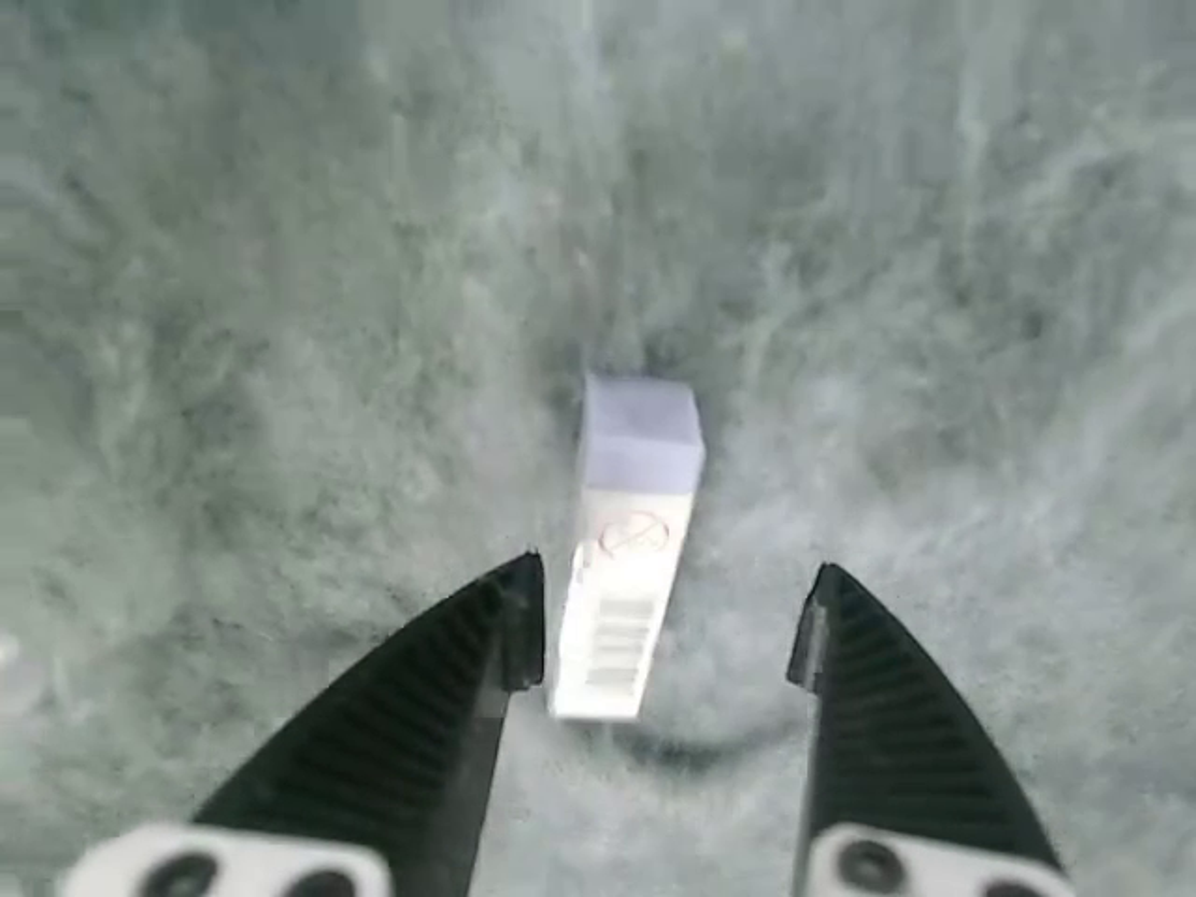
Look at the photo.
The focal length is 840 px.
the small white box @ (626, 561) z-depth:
11.8 cm
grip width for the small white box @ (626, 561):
1.4 cm
